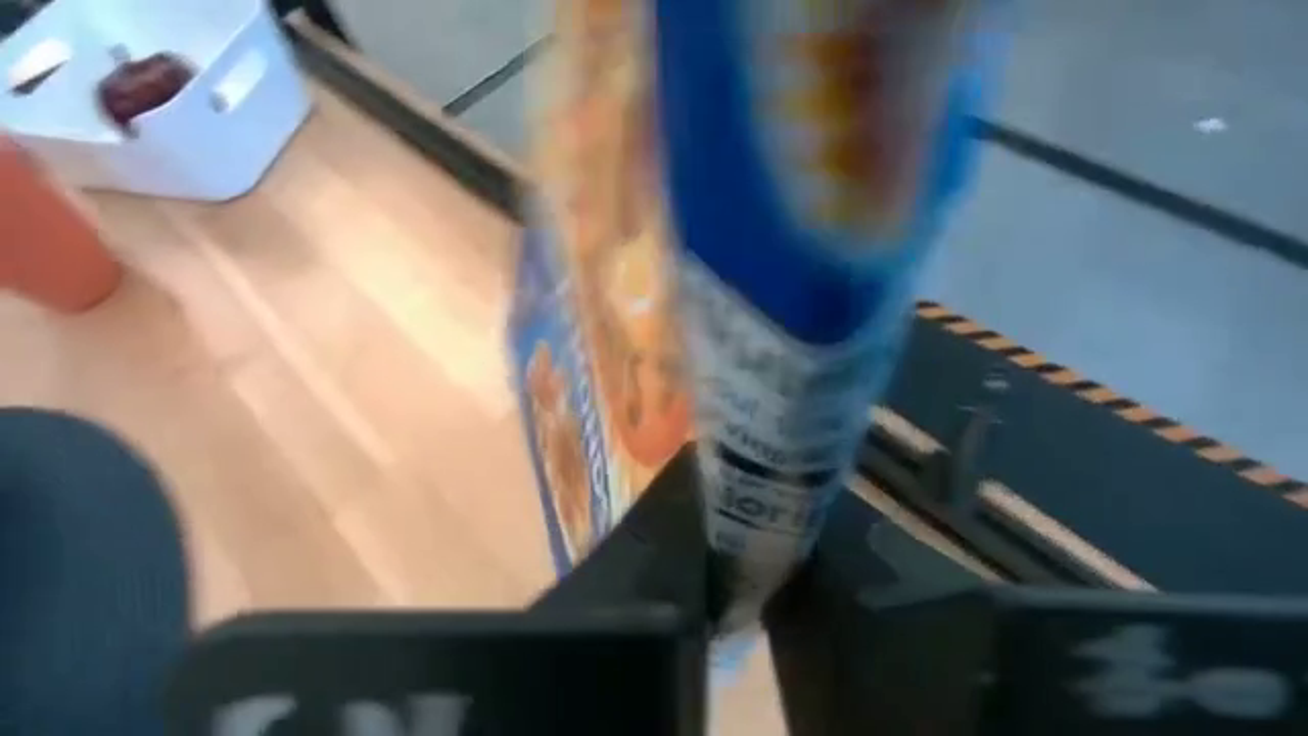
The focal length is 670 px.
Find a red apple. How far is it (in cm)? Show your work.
Pixel: (142, 88)
Edges: (105, 113), (177, 59)
Size in pixels = √((177 − 105)² + (113 − 59)²) = 90 px
Real size ≈ 5.8 cm
Distance from the camera = focal length × real size / size in pixels = 670 × 5.8 / 90 = 43.2 cm
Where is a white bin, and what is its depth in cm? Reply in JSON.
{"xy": [207, 123], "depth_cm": 44.8}
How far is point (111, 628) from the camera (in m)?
0.322
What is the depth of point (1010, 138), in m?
1.634
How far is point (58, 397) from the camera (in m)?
0.410
